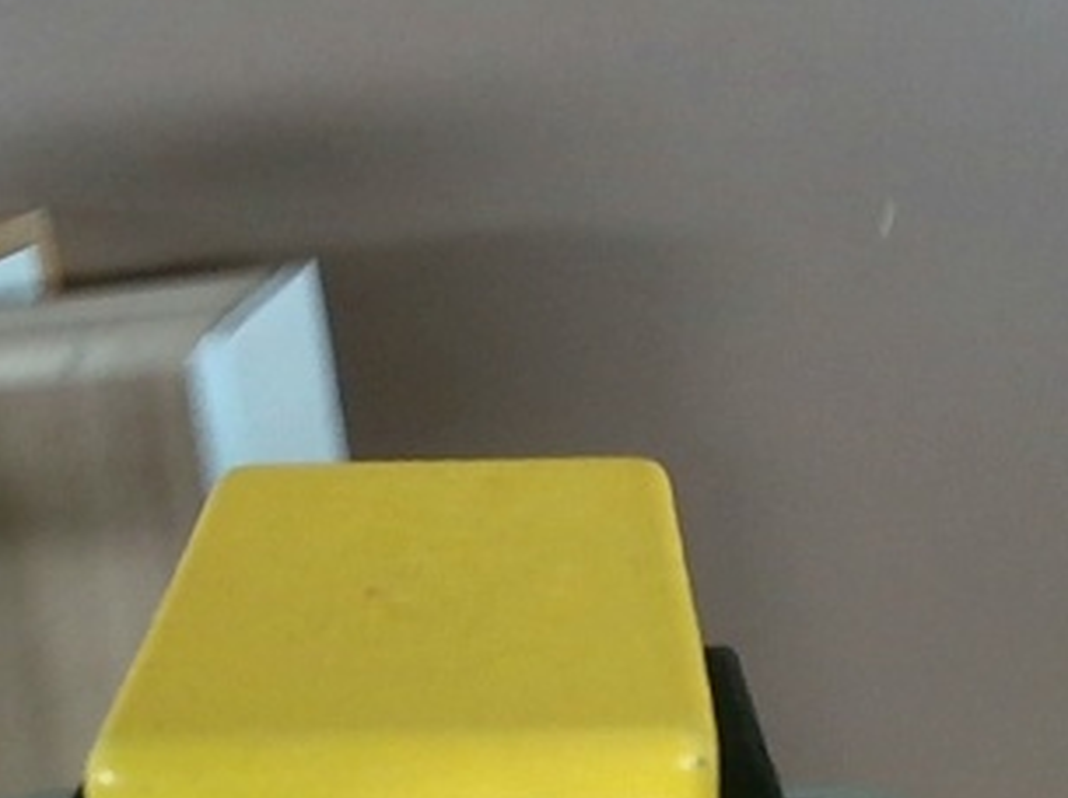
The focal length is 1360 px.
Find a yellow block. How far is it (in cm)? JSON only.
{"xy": [400, 778], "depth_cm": 10.4}
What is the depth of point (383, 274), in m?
0.51
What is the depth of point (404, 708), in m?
0.11
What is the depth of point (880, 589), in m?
0.50
